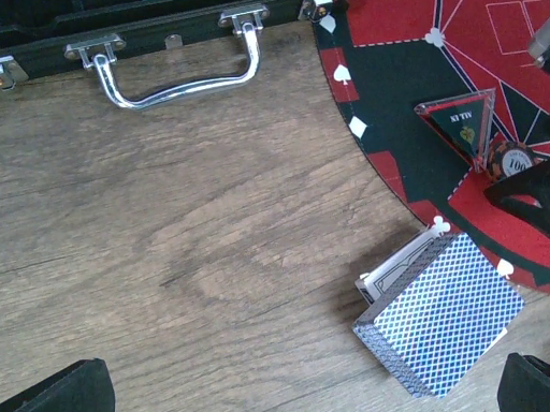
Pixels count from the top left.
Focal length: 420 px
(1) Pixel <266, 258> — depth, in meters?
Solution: Somewhere near 0.279 metres.
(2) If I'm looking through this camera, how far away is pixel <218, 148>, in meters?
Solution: Its depth is about 0.291 metres.
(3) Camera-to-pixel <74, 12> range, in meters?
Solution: Approximately 0.274 metres.
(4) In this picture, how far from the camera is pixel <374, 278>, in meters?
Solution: Around 0.268 metres.
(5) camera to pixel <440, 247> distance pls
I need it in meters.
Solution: About 0.259 metres from the camera.
